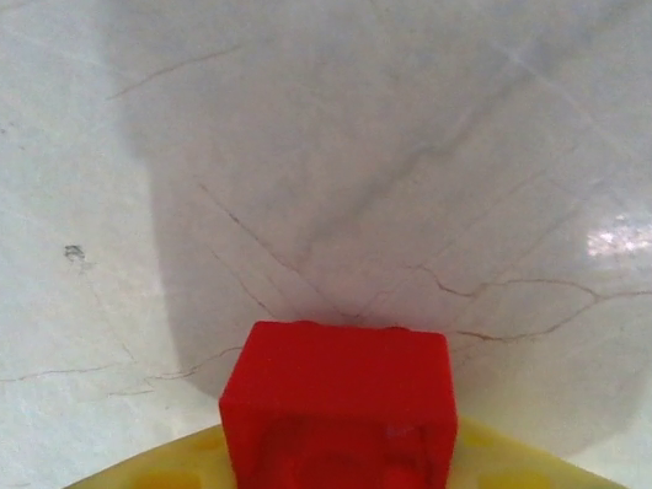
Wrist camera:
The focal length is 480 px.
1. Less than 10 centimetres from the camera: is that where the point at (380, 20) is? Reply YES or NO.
YES
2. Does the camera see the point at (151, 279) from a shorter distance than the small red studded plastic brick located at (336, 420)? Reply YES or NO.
NO
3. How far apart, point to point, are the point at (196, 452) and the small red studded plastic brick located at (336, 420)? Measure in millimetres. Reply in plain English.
Straight-line distance, the point at (196, 452) to the small red studded plastic brick located at (336, 420): 27 millimetres.
